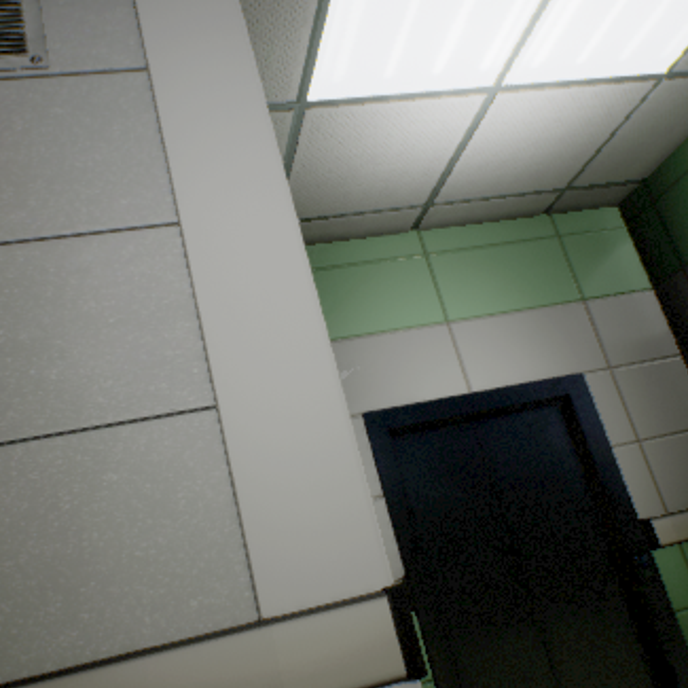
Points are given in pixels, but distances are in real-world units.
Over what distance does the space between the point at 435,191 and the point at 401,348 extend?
982mm

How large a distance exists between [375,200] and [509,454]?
1777mm

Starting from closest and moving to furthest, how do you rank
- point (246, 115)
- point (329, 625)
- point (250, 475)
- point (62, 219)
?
point (329, 625) → point (250, 475) → point (62, 219) → point (246, 115)

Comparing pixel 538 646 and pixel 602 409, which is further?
pixel 602 409

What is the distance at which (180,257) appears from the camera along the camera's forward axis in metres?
1.65

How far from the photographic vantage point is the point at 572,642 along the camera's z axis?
394 centimetres

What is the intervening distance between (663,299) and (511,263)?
3.52ft

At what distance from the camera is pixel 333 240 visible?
14.7ft

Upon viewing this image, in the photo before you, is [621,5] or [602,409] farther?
[602,409]

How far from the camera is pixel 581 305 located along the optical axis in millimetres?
4736

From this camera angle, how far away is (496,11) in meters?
3.02

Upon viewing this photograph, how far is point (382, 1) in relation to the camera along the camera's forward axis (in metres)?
2.78

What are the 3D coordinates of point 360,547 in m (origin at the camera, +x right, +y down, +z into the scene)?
(0.03, 0.44, 1.45)

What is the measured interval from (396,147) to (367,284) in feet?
3.24

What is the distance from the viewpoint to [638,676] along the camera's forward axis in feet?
13.0

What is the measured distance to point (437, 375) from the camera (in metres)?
4.29

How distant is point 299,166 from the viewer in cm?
363

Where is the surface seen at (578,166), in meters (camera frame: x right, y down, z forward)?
(1.44, -1.10, 4.45)

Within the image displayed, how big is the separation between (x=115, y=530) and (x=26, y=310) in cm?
55

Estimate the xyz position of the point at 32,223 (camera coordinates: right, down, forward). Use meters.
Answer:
(-0.76, -0.29, 1.59)

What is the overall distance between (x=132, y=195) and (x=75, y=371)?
48cm

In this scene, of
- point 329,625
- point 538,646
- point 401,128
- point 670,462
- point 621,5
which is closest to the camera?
point 329,625
